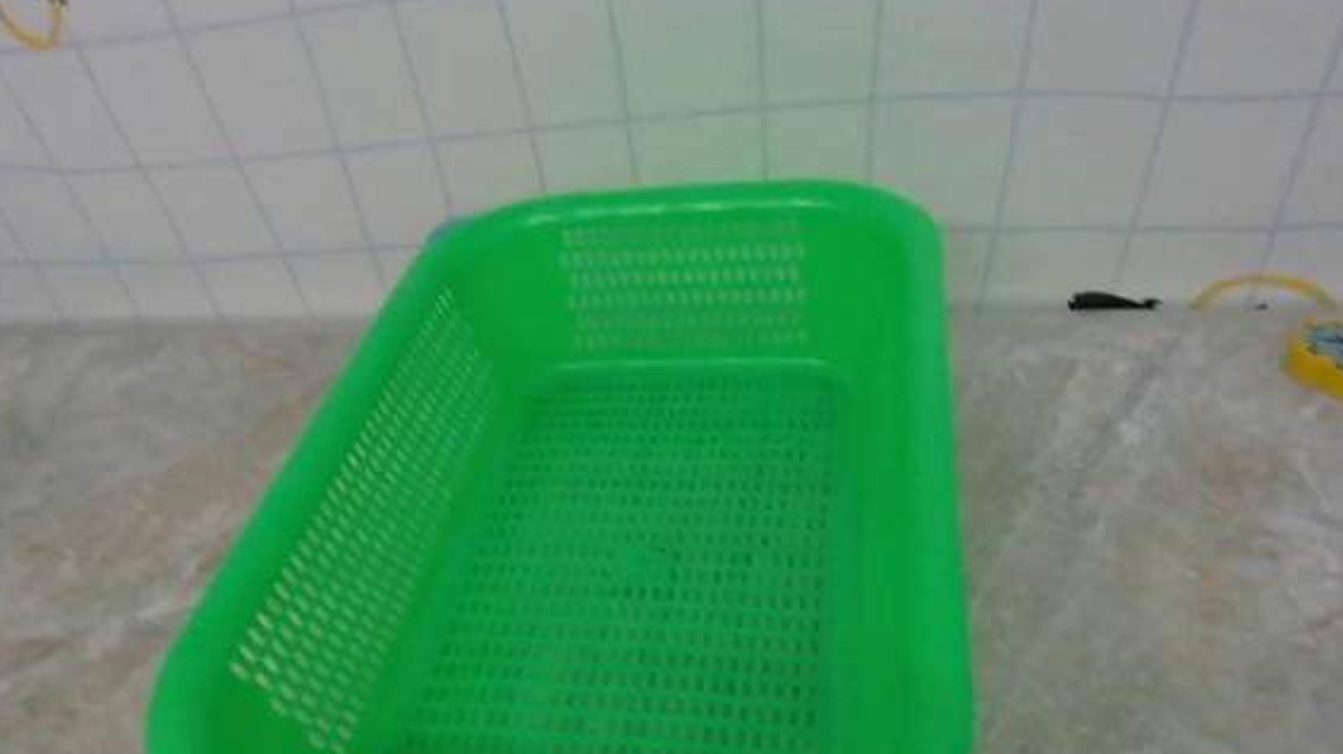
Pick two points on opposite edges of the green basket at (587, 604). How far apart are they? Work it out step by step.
Real size ≈ 26.2 cm
Edge pixels: (238, 545), (956, 545)
Apparent size = 956 - 238 = 718 px
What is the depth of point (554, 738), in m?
0.384
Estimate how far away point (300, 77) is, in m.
0.564
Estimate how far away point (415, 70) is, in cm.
54.6
